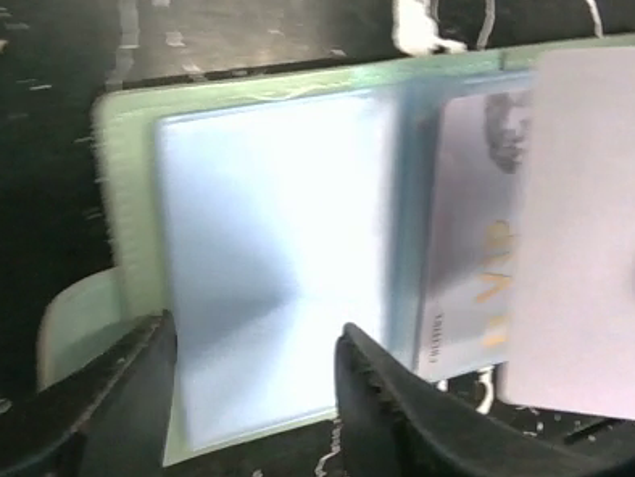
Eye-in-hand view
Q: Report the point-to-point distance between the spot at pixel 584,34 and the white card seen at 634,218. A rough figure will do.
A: 76 mm
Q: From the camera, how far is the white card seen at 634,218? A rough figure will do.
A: 126 mm
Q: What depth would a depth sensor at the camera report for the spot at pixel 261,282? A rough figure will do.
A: 155 mm
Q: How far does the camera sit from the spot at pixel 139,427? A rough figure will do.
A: 112 mm
